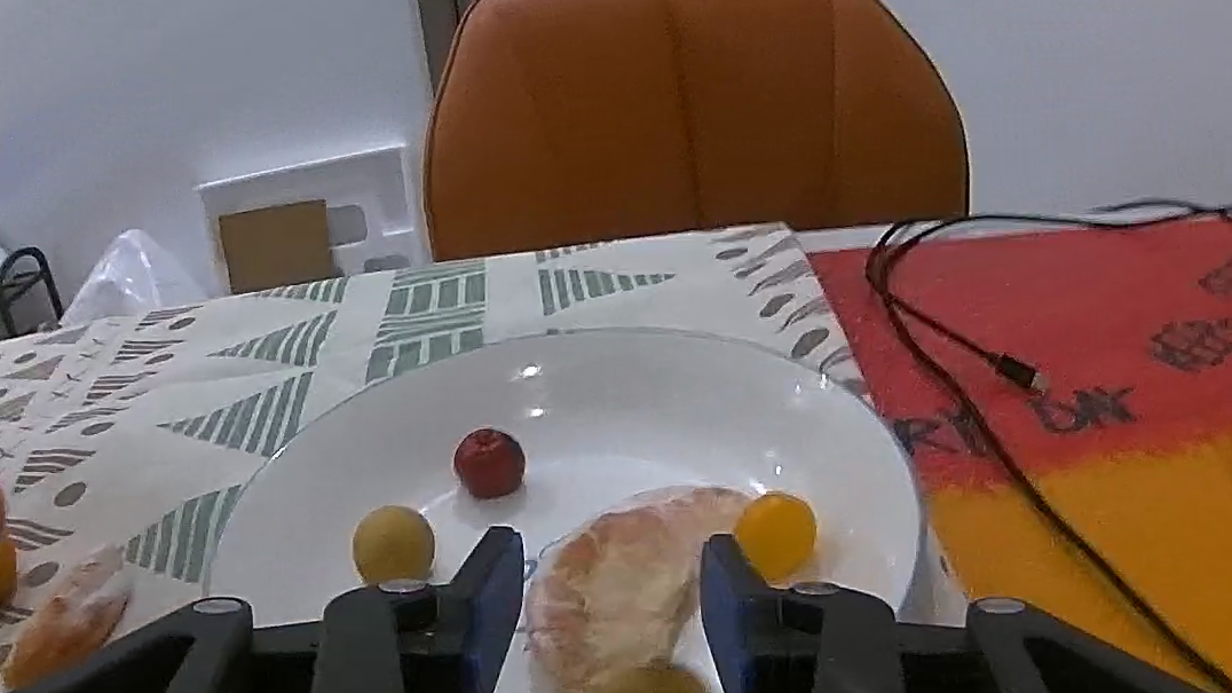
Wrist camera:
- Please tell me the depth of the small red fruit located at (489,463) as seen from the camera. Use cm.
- 28.8 cm.
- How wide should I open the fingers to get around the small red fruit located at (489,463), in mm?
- 25 mm.
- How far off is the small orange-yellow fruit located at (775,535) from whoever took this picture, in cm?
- 23.4 cm.
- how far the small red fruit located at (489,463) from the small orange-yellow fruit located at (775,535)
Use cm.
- 10.3 cm.
